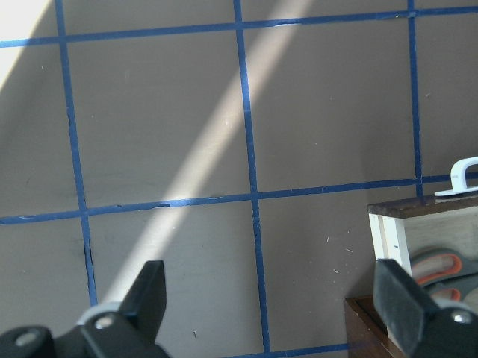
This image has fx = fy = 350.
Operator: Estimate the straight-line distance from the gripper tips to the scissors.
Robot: Measured at the fingertips, my distance to the scissors is 309 mm.
